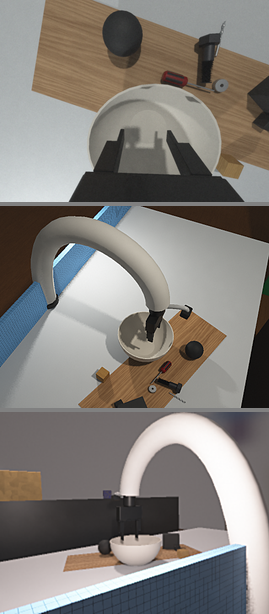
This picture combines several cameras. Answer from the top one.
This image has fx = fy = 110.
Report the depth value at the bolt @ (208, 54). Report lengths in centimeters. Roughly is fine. 20
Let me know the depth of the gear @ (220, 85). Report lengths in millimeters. 228
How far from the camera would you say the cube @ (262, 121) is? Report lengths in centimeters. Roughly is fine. 22
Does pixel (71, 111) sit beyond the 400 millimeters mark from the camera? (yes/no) No
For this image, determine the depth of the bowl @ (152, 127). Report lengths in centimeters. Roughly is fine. 25
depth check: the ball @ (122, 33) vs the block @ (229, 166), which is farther block
